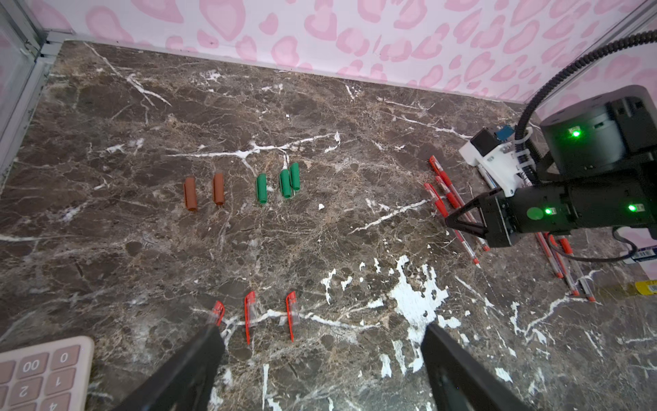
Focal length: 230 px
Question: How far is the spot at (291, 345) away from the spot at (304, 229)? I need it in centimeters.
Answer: Around 13.6 cm.

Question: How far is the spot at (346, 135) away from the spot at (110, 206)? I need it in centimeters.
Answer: Around 36.4 cm.

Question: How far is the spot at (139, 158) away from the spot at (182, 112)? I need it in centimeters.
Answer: Around 9.5 cm.

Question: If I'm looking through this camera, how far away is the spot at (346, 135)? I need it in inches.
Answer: Maybe 17.2 in.

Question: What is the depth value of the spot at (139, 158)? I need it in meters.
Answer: The camera is 0.311 m from the spot at (139, 158).

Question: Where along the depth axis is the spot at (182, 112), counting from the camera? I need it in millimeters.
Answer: 359 mm, roughly.

